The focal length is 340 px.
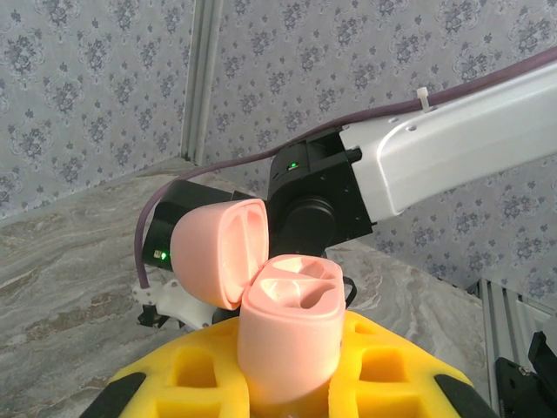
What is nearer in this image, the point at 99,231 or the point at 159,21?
the point at 99,231

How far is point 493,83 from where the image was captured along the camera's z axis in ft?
0.588

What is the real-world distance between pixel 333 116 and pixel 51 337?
58.4 cm

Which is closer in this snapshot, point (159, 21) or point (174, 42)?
point (159, 21)

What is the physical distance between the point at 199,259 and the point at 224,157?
0.817 metres

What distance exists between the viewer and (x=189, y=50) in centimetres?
74.5

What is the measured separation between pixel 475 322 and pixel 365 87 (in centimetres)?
45.6

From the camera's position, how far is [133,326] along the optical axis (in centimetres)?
41.2

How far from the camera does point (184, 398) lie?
0.053 meters

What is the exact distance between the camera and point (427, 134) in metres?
0.178

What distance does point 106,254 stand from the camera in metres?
0.496

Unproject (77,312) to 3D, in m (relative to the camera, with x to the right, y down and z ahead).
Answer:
(-0.240, 0.124, 0.408)

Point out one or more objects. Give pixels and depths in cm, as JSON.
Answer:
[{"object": "pink charging case", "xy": [287, 323], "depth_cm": 5.5}]

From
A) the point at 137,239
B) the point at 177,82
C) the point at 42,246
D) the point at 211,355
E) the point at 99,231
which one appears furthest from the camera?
the point at 177,82

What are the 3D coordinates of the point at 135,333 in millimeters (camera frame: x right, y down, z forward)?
(-168, 148, 404)

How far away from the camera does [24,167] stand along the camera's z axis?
0.520 metres

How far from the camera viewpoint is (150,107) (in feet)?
2.323

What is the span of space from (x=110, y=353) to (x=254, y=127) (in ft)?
1.814
